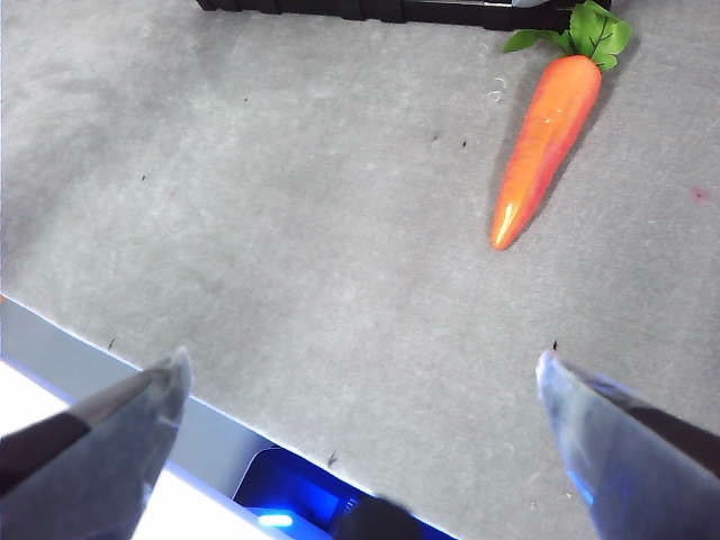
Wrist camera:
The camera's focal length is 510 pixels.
what depth is the carrot at <540, 146> at
Use centimeters. Answer in JSON. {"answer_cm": 33.6}
In terms of depth, which comes first from the camera: pixel <684, 56> or pixel <205, 160>? Answer in JSON. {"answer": "pixel <684, 56>"}
Estimate the distance between the camera and pixel <532, 426>. Use centimeters. Answer in JSON. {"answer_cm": 30.8}
Which is nearer to the camera, would you say: pixel <291, 74> or pixel <664, 72>? Answer in JSON. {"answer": "pixel <664, 72>"}
how far away is pixel <128, 81> from the camera in this shot
Use centimeters. Answer in JSON. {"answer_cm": 52.8}
